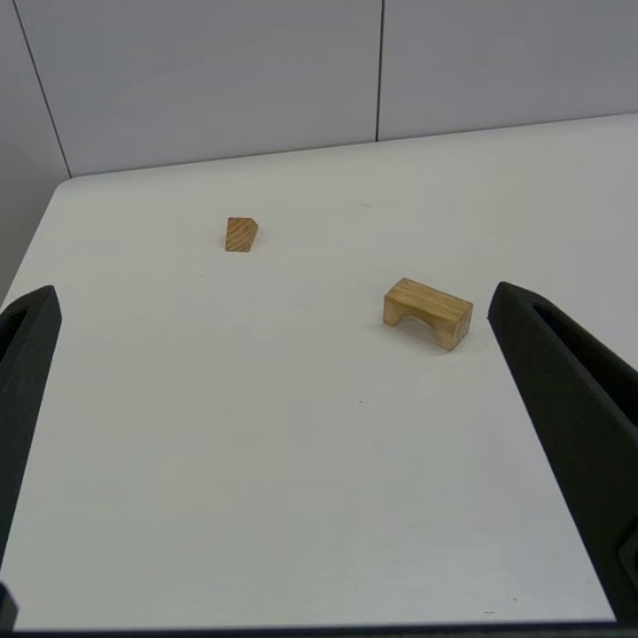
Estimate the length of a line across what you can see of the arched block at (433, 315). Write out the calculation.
Actual span: about 6.8 cm
Endpoints: (385, 295), (468, 330)
Span in pixels = sqrt((468 - 385)^2 + (330 - 295)^2) = 90 px
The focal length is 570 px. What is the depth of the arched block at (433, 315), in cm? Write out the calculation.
Distance = focal length * actual span / span in pixels = 570 * 6.8 / 90 = 43.1 cm
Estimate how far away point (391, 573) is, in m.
0.32
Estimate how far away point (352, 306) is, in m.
0.49
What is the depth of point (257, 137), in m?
0.72
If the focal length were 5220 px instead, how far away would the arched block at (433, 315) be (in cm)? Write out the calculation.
Distance = focal length * actual span / span in pixels = 5220 * 6.8 / 90 = 394.4 cm
